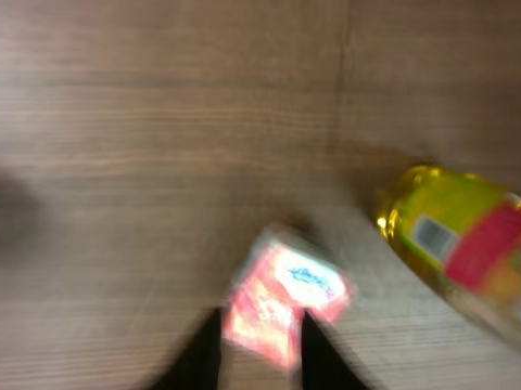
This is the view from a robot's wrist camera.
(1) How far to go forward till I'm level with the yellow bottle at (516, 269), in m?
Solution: Approx. 0.042 metres
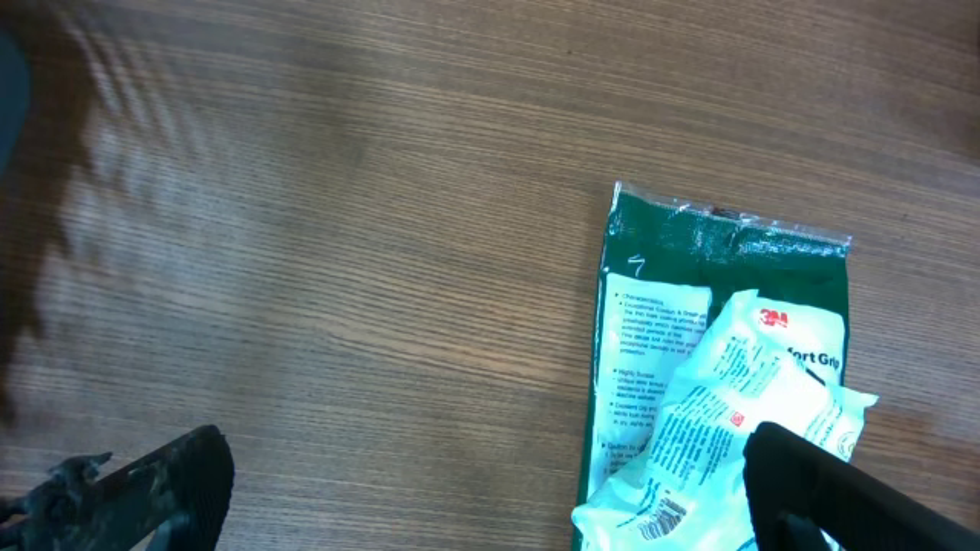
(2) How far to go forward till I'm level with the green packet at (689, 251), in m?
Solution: Approx. 0.158 metres
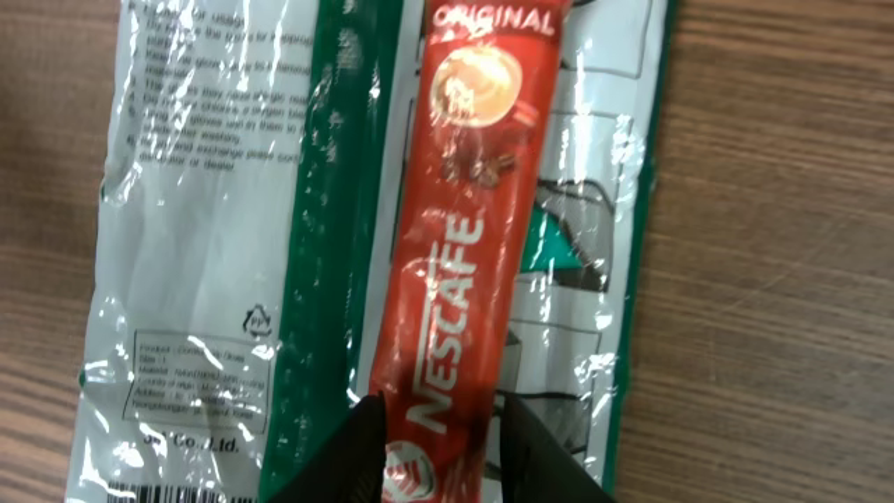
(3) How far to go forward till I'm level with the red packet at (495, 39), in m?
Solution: Approx. 0.028 metres
